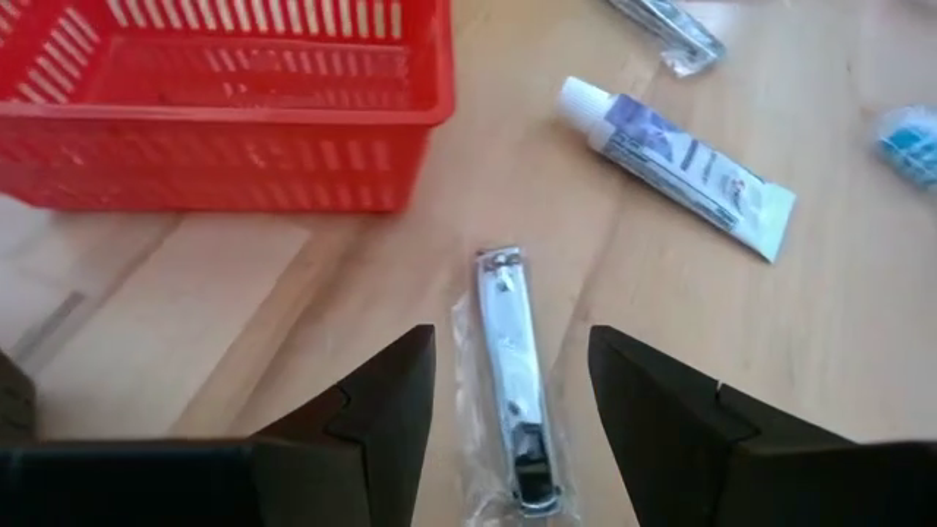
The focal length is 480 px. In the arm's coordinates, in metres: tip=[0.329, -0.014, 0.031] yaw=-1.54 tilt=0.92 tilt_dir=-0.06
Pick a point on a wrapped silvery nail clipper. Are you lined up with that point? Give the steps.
Wrapped silvery nail clipper: pixel (504, 372)
Where the gripper would land if lowered straight down: (494, 395)
Offset right in the picture: about 0.002 m
Offset up in the picture: about 0.006 m
Picture right, in the arm's axes = (cos(yaw), sin(yaw)) = (cos(-1.54), sin(-1.54)) = (0.031, -1.000)
Picture up, in the arm's axes = (-sin(yaw), cos(yaw)) = (1.000, 0.031)
Move = offset right * picture right + offset up * picture up = 0.002 * (0.031, -1.000) + 0.006 * (1.000, 0.031) = (0.006, -0.002) m
Goal = tip + move = (0.329, -0.014) + (0.006, -0.002) = (0.335, -0.016) m
Length of the move = sqrt(0.006^2 + (-0.002)^2) = 0.006 m
Lined up (within 0.02 m)? 0.006 < 0.02, so yes
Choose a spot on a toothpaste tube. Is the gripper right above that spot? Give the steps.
Toothpaste tube: pixel (677, 158)
Where the gripper would land if lowered straight down: (494, 395)
Offset right in the picture: about 0.069 m
Offset up in the picture: about 0.087 m
Picture right, in the arm's axes = (cos(yaw), sin(yaw)) = (cos(-1.54), sin(-1.54)) = (0.031, -1.000)
Picture up, in the arm's axes = (-sin(yaw), cos(yaw)) = (1.000, 0.031)
Move = offset right * picture right + offset up * picture up = 0.069 * (0.031, -1.000) + 0.087 * (1.000, 0.031) = (0.089, -0.066) m
Goal = tip + move = (0.329, -0.014) + (0.089, -0.066) = (0.418, -0.080) m
Length of the move = sqrt(0.089^2 + (-0.066)^2) = 0.111 m
Lined up (within 0.02 m)? 0.111 >= 0.02, so no
